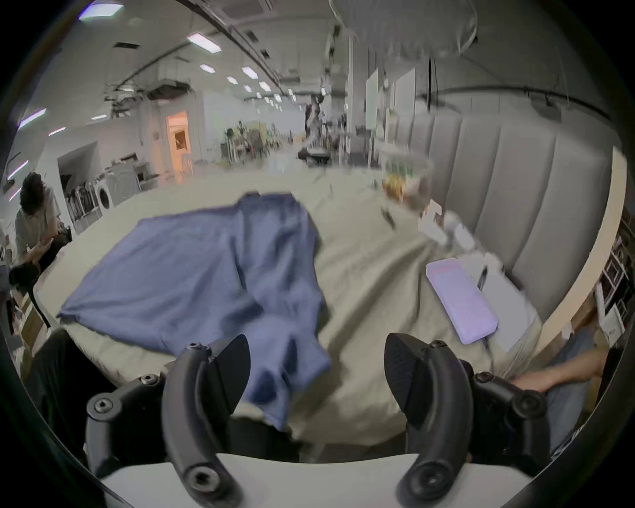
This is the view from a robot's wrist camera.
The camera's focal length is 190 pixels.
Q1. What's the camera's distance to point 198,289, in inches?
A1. 10.6 in from the camera.

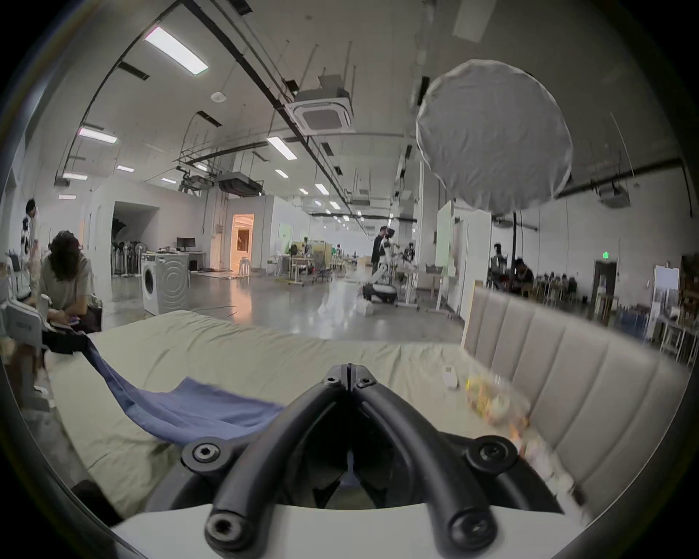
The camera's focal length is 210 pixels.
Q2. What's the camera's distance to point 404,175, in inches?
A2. 264.0 in from the camera.

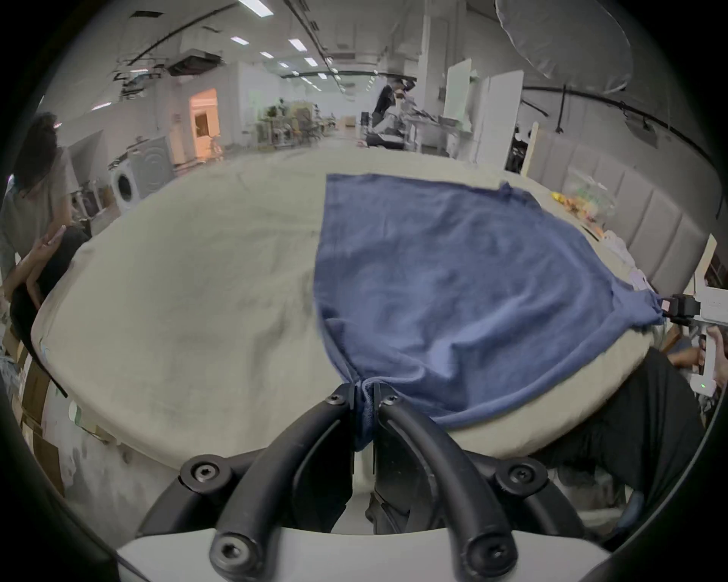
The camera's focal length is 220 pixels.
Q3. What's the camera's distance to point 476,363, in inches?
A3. 6.0 in from the camera.

